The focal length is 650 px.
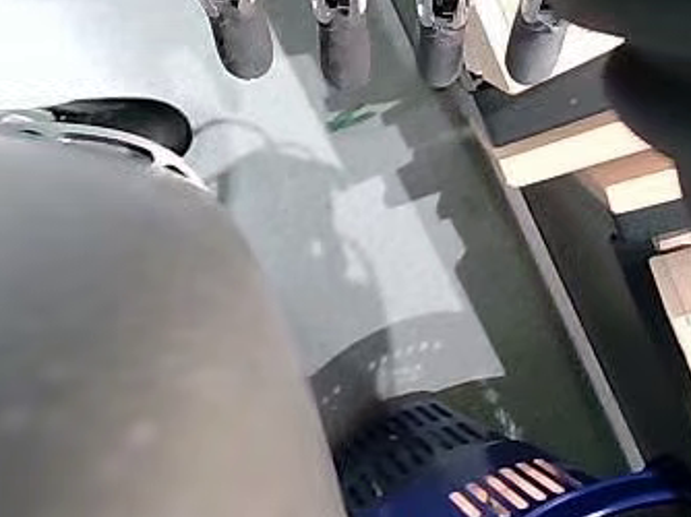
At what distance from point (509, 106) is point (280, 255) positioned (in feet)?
1.38

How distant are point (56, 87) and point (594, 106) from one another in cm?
51.1

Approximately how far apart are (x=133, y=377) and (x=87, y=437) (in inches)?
0.74

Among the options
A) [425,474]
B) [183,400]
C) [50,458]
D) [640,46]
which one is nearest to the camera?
[640,46]

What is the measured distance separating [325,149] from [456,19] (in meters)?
0.53

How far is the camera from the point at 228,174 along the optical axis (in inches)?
26.36

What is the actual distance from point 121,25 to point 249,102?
0.443 ft

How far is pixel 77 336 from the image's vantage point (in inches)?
5.01

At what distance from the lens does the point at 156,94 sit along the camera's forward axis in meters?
0.64

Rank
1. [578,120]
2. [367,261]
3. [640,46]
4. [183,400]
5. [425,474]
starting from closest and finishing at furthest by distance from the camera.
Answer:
[640,46] → [183,400] → [578,120] → [425,474] → [367,261]

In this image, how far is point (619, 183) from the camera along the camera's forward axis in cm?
31.6

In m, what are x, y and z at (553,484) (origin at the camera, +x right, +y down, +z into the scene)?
(0.145, 0.157, 0.456)

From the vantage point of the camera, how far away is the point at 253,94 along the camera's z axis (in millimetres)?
664

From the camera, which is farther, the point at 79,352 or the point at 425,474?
the point at 425,474

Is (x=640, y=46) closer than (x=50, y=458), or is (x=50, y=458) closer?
(x=640, y=46)

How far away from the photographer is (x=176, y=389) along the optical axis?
0.14m

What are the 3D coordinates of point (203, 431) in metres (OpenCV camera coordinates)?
(-0.028, 0.034, 0.133)

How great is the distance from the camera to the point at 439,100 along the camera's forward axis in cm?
71.1

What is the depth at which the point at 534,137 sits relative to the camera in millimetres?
300

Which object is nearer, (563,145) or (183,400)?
(183,400)

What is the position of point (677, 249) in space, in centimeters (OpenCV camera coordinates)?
(16.6, -0.5, 31.6)

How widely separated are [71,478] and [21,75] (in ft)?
1.97

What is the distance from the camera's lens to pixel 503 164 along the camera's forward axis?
31.0 centimetres
